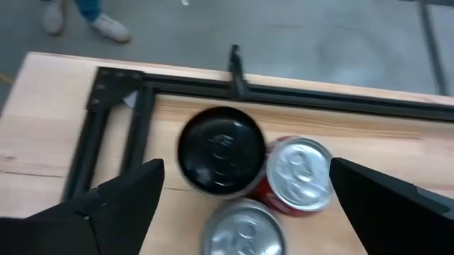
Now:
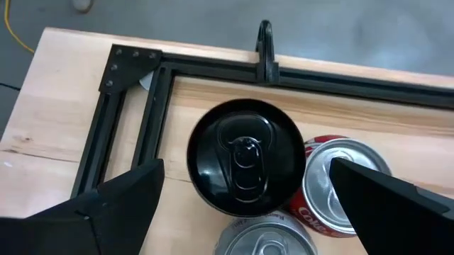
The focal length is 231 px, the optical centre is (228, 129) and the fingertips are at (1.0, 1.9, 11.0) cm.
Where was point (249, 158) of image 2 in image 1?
[225, 151]
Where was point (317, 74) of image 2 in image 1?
[282, 90]
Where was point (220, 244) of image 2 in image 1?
[205, 230]
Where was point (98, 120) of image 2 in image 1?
[86, 136]
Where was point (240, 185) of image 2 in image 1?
[218, 171]
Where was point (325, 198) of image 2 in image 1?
[286, 184]
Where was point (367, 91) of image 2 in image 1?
[326, 102]
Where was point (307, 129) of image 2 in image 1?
[274, 135]
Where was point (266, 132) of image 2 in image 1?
[237, 131]
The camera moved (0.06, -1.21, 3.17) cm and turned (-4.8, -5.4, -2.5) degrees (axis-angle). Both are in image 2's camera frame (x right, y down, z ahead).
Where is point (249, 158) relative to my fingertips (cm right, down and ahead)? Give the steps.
Match in image 1: (225, 151)
Lens distortion: small
Without the rotation = (225, 151) rotated by (4.8, 5.4, 2.5) degrees = (246, 132)
Shift in y = 132 - 158 = -26 px
Pixels from centre = 132 - 129 = 3 px
Depth = (focal length * move down - pixels from centre * move ahead) / shift = (231 * (-1.21) - 3 * 3.17) / (-26) = (-279.51 - 9.51) / (-26) = -289.02 / (-26) = 11.1 cm
Right of the camera = (x - centre x) * depth / focal length = (249 - 228) * 11.1 / 231 = 1.0 cm
Down from the camera = (y - centre y) * depth / focal length = (158 - 129) * 11.1 / 231 = 1.4 cm
From the fingertips = (right, down, depth) - fingertips = (1.0, 1.4, 11.1) - (1.0, 1.9, 11.0) = (0.0, -0.5, 0.1) cm
Between the fingers? yes
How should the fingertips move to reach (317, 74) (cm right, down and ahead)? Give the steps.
Match in image 1: (282, 90)
Lens distortion: small
Without the rotation = (282, 90) rotated by (4.8, 5.4, 2.5) degrees = (309, 71)
Shift in x = 309 - 317 = -8 px, too small to triangulate
Estimated depth: about 26.7 cm
Right of the camera = (x - centre x) * depth / focal length = (317 - 228) * 26.7 / 231 = 10.3 cm
Down from the camera = (y - centre y) * depth / focal length = (74 - 129) * 26.7 / 231 = -6.4 cm
From the fingertips = (right, down, depth) - fingertips = (10.3, -6.4, 26.7) - (1.0, 1.9, 11.0) = (9.3, -8.3, 15.7) cm
Between the fingers? no
